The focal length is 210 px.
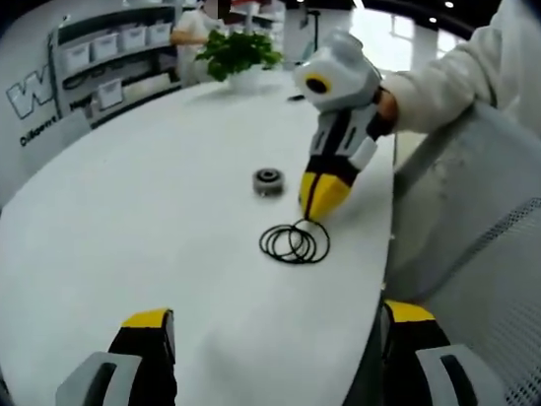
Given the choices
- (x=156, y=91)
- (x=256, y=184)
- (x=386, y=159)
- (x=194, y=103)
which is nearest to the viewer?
(x=256, y=184)

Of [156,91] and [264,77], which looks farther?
[156,91]

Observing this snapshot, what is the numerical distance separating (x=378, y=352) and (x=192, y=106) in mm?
827

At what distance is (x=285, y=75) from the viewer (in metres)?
1.382

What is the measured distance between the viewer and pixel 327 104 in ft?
0.682

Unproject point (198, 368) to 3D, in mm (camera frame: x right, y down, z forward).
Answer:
(-56, 124, 115)

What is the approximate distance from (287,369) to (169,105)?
0.950m

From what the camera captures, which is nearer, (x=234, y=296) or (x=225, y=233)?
(x=234, y=296)

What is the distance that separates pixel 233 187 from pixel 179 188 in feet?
0.267

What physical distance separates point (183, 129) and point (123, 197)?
0.899 ft

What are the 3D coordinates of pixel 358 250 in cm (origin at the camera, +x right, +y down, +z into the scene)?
(9.1, 4.9, 20.0)

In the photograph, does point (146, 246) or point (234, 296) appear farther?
point (146, 246)

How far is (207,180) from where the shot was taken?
298mm

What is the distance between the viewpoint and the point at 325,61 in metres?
0.159

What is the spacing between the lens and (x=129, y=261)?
188mm

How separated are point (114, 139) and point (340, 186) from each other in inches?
26.66

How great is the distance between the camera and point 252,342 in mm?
135

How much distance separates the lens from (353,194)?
0.884 feet

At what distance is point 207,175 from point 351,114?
0.219 meters

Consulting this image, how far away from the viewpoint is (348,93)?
0.173 m

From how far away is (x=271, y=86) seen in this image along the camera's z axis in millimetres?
950

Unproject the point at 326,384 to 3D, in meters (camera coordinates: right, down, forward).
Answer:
(0.040, 0.131, 0.105)

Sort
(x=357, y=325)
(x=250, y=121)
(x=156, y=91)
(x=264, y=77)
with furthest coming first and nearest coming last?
(x=156, y=91) → (x=264, y=77) → (x=250, y=121) → (x=357, y=325)
